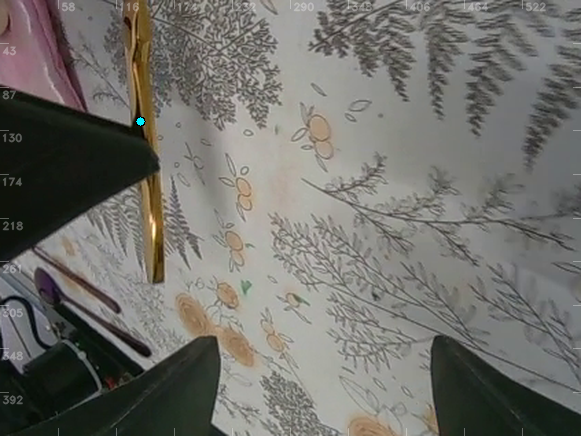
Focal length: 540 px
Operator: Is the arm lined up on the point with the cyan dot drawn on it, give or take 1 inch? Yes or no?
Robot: No
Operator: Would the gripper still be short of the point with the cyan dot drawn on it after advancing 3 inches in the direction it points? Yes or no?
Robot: Yes
